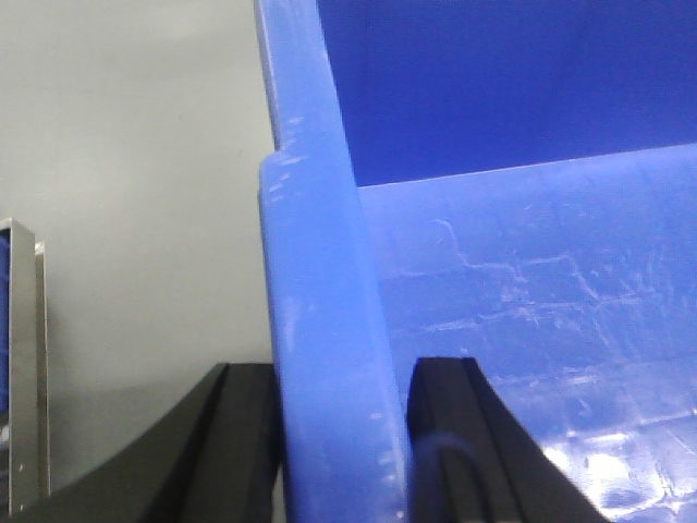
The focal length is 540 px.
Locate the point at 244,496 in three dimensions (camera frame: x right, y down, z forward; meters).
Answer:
(-0.012, 0.036, 0.075)

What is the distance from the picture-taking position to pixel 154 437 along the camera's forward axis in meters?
0.09

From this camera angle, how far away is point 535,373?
0.912 feet

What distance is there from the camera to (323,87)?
129 mm

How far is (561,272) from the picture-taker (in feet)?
0.99

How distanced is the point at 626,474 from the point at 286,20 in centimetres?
25.4

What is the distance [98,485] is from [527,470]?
58 mm

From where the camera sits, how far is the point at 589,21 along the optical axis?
24.6cm

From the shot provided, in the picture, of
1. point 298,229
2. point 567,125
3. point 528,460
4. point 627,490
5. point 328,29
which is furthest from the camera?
point 567,125

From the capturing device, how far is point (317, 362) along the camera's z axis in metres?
0.10

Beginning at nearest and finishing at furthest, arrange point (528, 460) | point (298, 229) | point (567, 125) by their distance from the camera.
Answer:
point (528, 460) < point (298, 229) < point (567, 125)

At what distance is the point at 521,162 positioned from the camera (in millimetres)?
322

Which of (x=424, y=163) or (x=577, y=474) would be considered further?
(x=424, y=163)

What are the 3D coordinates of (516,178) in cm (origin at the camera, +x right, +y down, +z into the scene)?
(11.0, -3.5, 32.6)

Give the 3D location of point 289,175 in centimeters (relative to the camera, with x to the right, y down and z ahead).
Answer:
(-0.9, -1.3, 11.6)

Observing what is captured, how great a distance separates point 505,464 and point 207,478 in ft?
0.14

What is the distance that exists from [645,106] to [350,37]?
0.592 ft

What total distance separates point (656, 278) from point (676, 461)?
95 mm

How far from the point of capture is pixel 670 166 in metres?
0.33

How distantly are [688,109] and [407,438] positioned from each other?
290mm

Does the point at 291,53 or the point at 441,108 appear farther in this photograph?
the point at 441,108

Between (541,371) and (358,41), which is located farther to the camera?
(541,371)

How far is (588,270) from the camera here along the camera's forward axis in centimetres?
30.2
